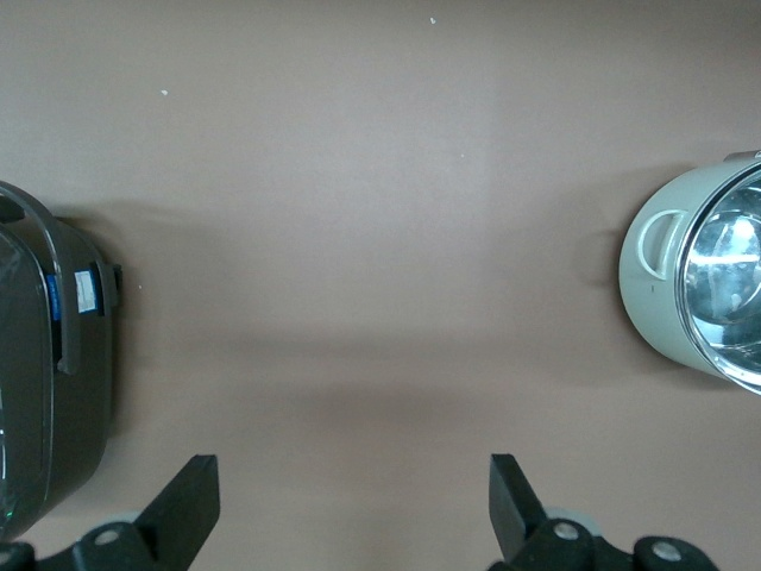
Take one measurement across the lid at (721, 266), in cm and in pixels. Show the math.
True span ≈ 17.8 cm
Opposite edges: (721, 190), (721, 371)
Span in pixels = 371 - 190 = 181 px
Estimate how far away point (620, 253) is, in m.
0.577
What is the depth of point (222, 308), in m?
0.591
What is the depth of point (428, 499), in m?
0.612
